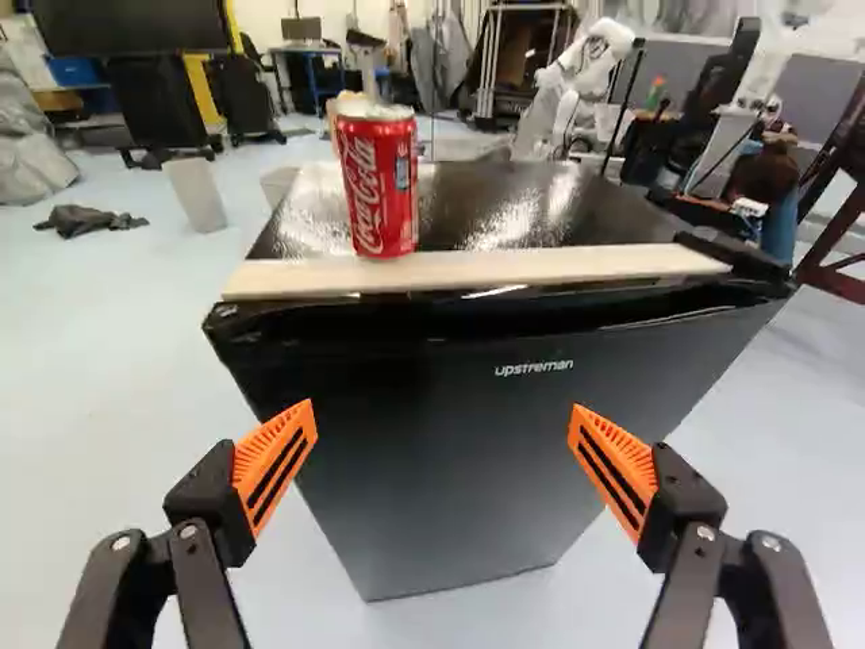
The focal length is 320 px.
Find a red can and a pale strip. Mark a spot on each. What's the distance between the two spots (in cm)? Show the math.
Red can: at (381, 188), depth ~ 23.6 cm
Pale strip: at (541, 265), depth ~ 28.3 cm
Difference in the image plane ~ 13.8 cm
Depth difference = 28.3 - 23.6 = 4.7 cm
Distance = sqrt(difference in the image plane**2 + depth difference**2) = sqrt(13.8**2 + 4.7**2) = 14.6 cm
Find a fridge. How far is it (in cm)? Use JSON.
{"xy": [446, 473], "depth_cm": 37.6}
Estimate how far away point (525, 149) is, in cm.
287.3
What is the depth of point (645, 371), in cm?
31.0
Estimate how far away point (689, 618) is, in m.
0.080
